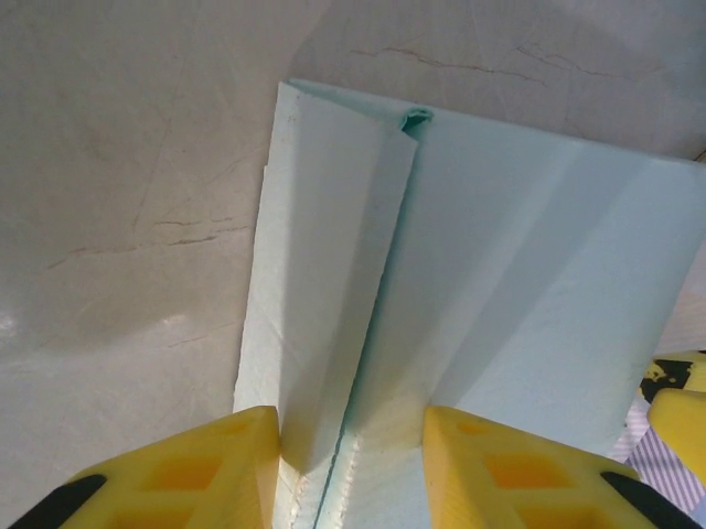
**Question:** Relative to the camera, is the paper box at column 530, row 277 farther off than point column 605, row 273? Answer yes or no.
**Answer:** no

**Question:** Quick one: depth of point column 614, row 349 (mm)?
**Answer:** 152 mm

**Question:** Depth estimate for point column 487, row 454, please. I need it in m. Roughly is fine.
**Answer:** 0.07 m

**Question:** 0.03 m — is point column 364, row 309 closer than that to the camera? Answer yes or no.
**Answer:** no

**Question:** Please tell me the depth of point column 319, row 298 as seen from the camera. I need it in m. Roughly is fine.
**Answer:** 0.08 m

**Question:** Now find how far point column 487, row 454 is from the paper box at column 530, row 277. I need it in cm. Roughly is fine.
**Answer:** 5 cm

